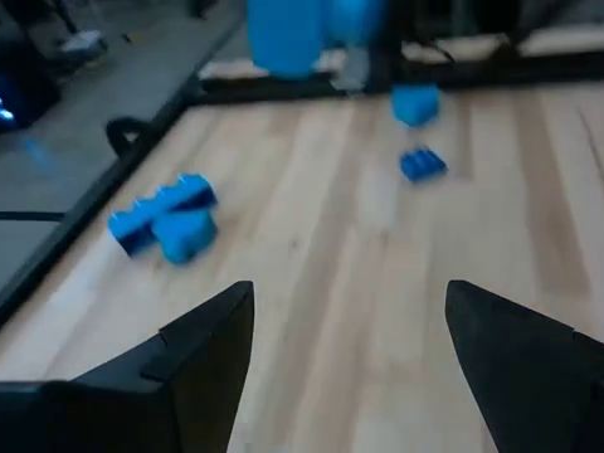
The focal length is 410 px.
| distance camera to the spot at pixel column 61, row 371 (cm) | 39 |
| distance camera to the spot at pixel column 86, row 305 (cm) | 45 |
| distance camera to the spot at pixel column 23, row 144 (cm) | 287 |
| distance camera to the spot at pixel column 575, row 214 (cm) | 40 |
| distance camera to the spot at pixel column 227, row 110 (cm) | 73 |
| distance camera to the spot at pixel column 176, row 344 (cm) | 7 |
